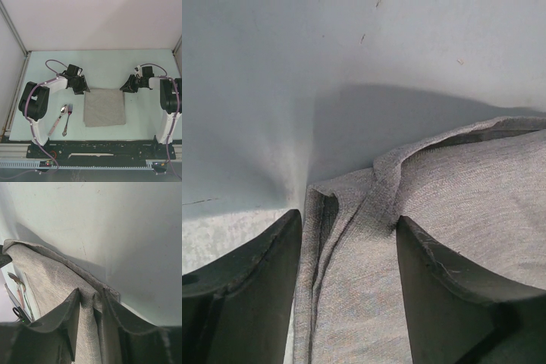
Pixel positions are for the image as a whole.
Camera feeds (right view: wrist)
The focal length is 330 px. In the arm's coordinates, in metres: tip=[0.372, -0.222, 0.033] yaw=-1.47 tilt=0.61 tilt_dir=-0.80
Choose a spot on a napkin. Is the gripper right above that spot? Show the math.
Napkin: at (498, 190)
Spot straight below the gripper: (345, 219)
Gap right in the image: about 0.111 m
Gap up in the image: about -0.017 m (as if seen from straight overhead; perspective puts the point's pixel above the landing spot)
Image right, in the arm's axes = (cos(yaw), sin(yaw)) = (cos(-1.47), sin(-1.47)) = (0.101, -0.995)
Image up, in the arm's axes = (-sin(yaw), cos(yaw)) = (0.995, 0.101)
Move = gap right * image right + gap up * image up = 0.111 * (0.101, -0.995) + (-0.017) * (0.995, 0.101) = (-0.006, -0.112) m
Target = tip + move = (0.372, -0.222) + (-0.006, -0.112) = (0.366, -0.334) m
Length of the move = sqrt((-0.006)^2 + (-0.112)^2) = 0.112 m
Lined up (within 0.02 m)? 0.112 >= 0.02, so no
